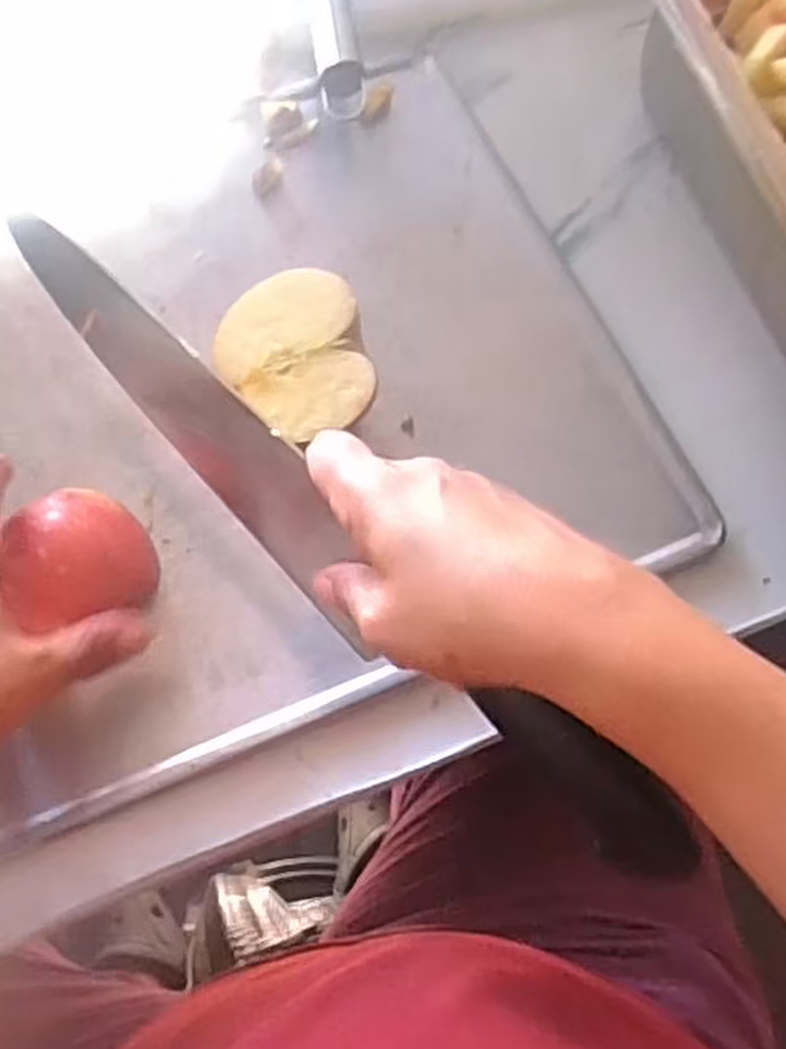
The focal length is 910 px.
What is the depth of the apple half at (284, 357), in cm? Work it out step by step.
Edges: (296, 268), (296, 446)
Real size: about 8.6 cm
Size in pixels = 446 - 268 = 178 px
Distance from the camera = focal length * real size / size in pixels = 910 * 8.6 / 178 = 44.0 cm
